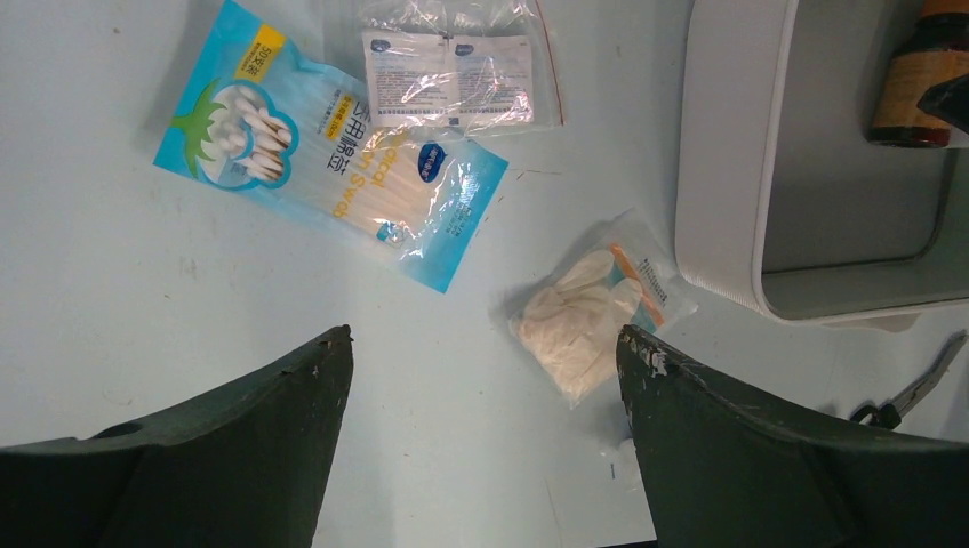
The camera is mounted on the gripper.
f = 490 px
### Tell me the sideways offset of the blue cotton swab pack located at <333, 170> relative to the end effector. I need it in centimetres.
Left: 8.6 cm.

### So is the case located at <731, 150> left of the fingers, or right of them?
Right.

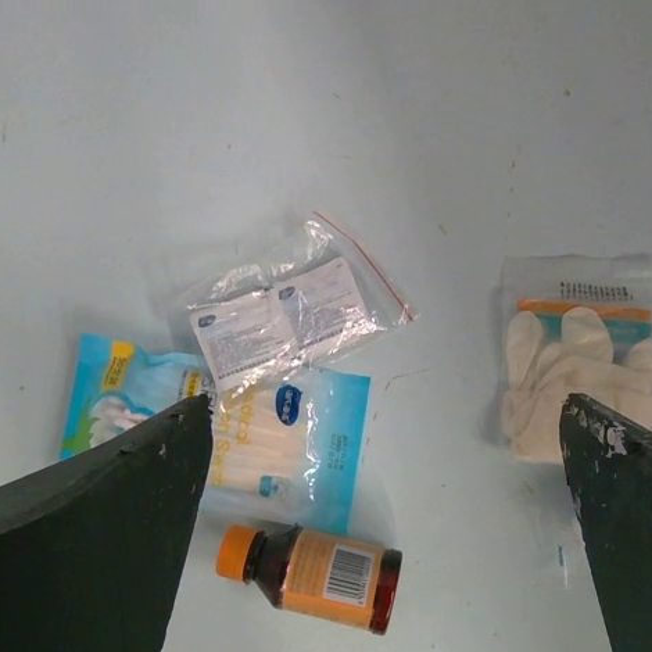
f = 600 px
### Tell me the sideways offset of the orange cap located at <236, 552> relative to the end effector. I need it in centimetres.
Left: 8.2 cm.

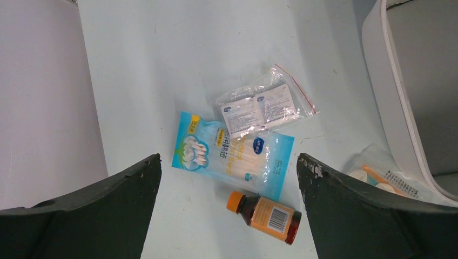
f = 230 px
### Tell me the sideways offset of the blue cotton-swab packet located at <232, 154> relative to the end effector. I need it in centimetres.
Right: 0.5 cm.

